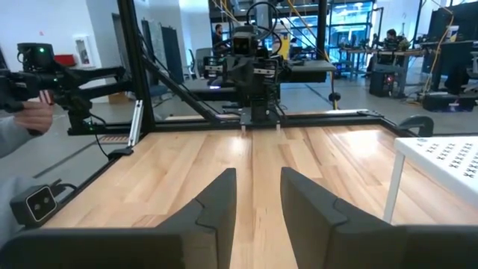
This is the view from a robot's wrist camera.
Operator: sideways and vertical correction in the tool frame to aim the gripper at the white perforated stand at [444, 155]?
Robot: The in-plane displacement from the gripper axis to the white perforated stand at [444, 155] amounts to 19.0 centimetres to the right and 4.4 centimetres down.
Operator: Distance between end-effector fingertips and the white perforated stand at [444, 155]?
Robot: The separation between the fingertips and the white perforated stand at [444, 155] measures 22.6 centimetres.
